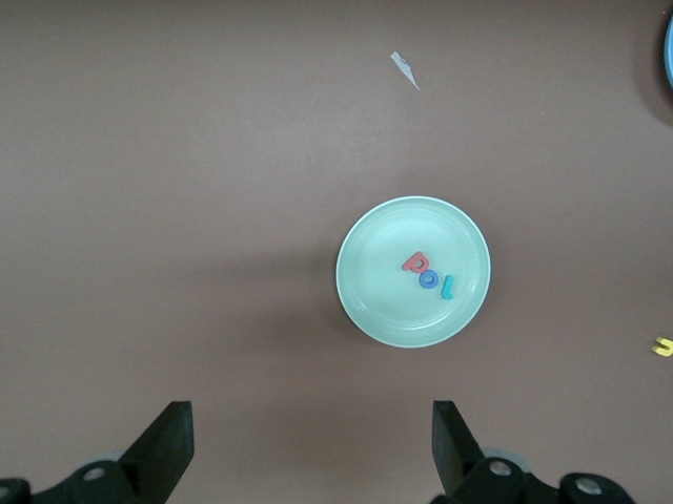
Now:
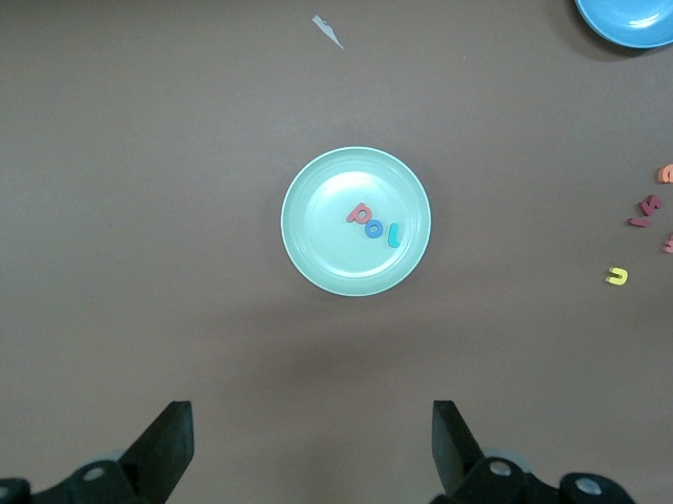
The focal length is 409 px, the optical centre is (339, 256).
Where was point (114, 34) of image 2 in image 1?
[177, 47]
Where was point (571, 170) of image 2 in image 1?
[633, 238]
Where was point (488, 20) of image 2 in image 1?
[572, 76]
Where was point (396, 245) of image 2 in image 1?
[449, 297]
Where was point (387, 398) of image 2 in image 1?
[419, 446]
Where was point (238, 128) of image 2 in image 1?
[299, 161]
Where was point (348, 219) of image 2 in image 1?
[403, 267]
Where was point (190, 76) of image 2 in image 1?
[255, 100]
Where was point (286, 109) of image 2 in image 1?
[352, 147]
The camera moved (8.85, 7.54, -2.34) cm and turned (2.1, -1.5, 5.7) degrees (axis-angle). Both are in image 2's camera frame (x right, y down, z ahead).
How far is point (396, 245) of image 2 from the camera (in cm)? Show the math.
In image 1: (449, 297)
Lens distortion: small
With the camera's turn undone = (449, 297) rotated by (-2.1, 1.5, -5.7) degrees = (465, 301)
Disparity in x = 465 − 396 = 69 px
Pixels from centre = 465 − 339 = 126 px
Depth = (focal length × move right − pixels from centre × move ahead) / disparity = (409 × 8.85 − 126 × (-2.34)) / 69 = (3619.65 − (-294.84)) / 69 = 3914.49 / 69 = 56.7 cm
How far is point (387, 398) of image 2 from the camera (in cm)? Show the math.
In image 1: (419, 446)
Lens distortion: small
With the camera's turn undone = (419, 446) rotated by (-2.1, 1.5, -5.7) degrees = (451, 456)
Disparity in x = 451 − 387 = 64 px
Pixels from centre = 451 − 339 = 112 px
Depth = (focal length × move right − pixels from centre × move ahead) / disparity = (409 × 8.85 − 112 × (-2.34)) / 64 = (3619.65 − (-262.08)) / 64 = 3881.73 / 64 = 60.7 cm
